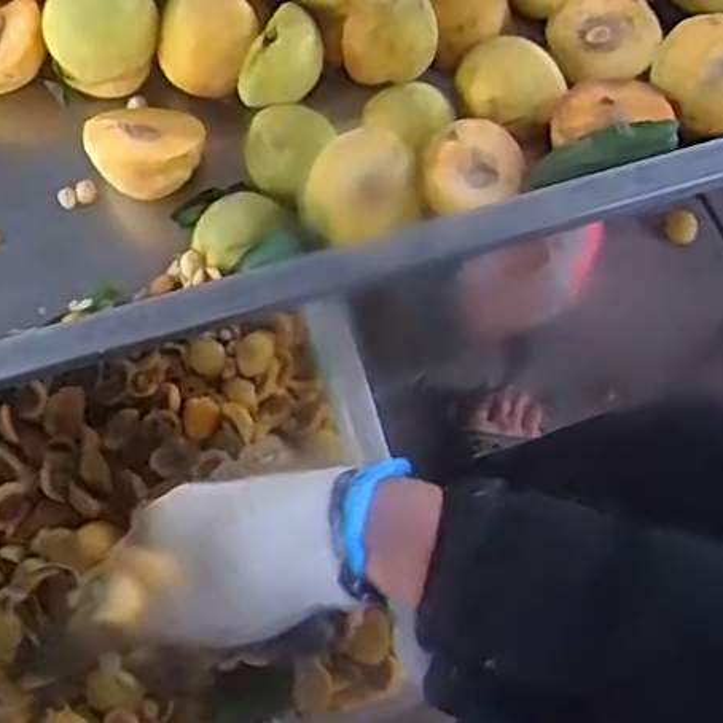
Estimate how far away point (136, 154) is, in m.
0.532
